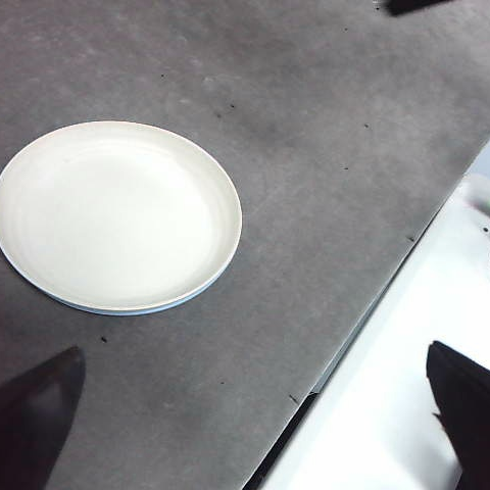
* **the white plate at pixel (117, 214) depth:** 421 millimeters
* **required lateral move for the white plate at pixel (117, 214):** left
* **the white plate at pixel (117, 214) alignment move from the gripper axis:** 128 millimeters to the left; 50 millimeters down
